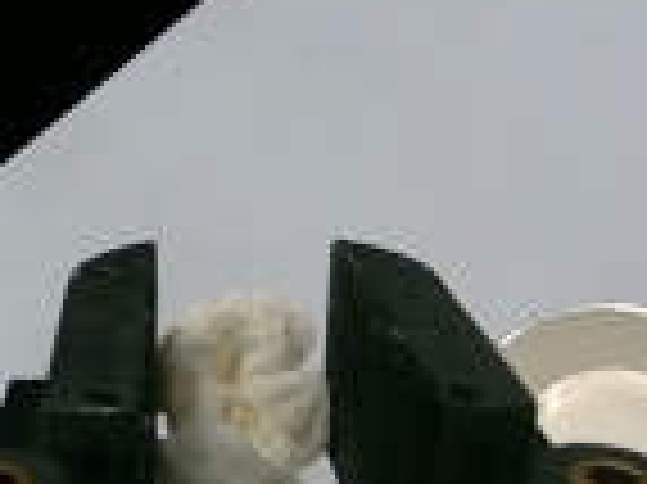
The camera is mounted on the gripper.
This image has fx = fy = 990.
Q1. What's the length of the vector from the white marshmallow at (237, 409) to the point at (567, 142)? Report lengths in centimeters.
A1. Approximately 26.5 centimeters.

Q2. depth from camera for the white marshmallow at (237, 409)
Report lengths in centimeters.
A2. Approximately 8.9 centimeters.

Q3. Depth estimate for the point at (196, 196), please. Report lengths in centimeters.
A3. Approximately 40.4 centimeters.

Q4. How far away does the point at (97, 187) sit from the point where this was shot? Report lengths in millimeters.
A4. Approximately 446 millimeters.

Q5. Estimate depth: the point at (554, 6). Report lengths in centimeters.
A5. Approximately 39.4 centimeters.

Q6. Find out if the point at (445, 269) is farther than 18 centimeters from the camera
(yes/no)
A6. Yes.

